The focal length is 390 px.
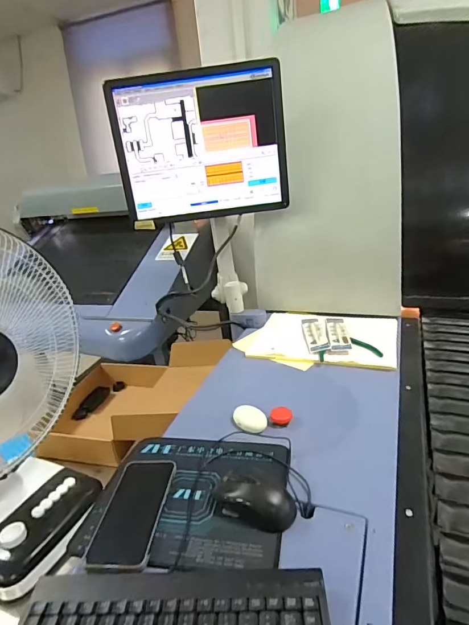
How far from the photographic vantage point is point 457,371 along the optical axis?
0.755m

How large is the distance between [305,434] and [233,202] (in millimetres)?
554

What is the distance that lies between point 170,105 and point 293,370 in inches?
24.74

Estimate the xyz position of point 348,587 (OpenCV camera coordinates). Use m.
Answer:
(0.116, 0.281, 0.401)

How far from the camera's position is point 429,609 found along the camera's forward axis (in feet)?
1.237

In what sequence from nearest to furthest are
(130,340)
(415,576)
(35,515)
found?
(415,576) → (35,515) → (130,340)

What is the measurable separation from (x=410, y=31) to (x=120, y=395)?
1.380 metres

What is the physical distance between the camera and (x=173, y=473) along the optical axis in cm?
56.6

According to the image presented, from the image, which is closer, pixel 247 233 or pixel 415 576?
pixel 415 576

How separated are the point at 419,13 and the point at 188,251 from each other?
4.019ft

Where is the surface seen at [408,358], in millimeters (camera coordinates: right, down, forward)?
(361, 95, 814)

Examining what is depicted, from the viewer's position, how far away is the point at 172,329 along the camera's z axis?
5.945 feet

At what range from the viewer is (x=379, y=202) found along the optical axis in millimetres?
980

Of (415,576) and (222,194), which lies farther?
(222,194)

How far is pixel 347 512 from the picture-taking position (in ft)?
1.598

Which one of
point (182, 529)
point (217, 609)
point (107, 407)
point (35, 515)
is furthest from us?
point (107, 407)

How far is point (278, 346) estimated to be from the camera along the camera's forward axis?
0.890 meters

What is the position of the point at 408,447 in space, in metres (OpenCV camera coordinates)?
(0.255, 0.198, 0.576)

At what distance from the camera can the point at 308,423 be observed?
67.8 centimetres

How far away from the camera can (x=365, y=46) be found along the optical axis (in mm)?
1061

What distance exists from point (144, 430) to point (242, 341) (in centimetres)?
35.4

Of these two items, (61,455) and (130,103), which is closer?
(130,103)

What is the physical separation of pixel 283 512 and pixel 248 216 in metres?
0.784
